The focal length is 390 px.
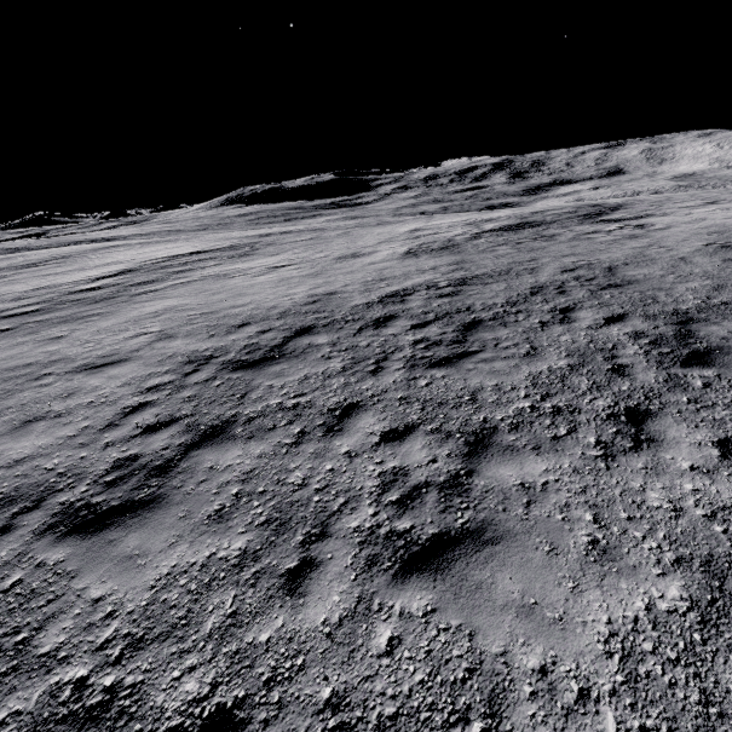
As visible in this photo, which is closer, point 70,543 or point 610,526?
point 610,526

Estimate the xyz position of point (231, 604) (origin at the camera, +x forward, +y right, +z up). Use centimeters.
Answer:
(371, -127, -224)

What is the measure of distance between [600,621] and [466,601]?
1.06 meters

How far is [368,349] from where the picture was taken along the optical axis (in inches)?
329

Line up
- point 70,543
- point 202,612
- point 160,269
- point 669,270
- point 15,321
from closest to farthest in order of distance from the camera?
point 202,612 < point 70,543 < point 669,270 < point 15,321 < point 160,269

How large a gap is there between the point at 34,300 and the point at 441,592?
23.6 meters

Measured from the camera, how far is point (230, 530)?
4.48m

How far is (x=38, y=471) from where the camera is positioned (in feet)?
19.6

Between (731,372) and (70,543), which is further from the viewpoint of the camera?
(731,372)

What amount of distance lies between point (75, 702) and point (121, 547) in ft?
4.99

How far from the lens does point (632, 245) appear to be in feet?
45.5

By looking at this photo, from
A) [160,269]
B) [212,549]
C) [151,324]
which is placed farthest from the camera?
[160,269]

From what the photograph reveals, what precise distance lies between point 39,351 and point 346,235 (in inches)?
822

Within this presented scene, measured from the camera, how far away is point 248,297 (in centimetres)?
1368

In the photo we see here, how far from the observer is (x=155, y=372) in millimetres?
8719

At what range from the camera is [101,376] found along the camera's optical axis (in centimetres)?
887

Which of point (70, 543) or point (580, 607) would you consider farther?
point (70, 543)

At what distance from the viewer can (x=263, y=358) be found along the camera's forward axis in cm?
861

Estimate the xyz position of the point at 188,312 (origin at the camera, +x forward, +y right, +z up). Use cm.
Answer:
(1271, -585, 177)

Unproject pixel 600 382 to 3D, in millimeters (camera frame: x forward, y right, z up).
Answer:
(6149, 3728, -258)

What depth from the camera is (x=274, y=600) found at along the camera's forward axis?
3.69 m

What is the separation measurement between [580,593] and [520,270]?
35.6ft

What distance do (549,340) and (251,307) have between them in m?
8.75
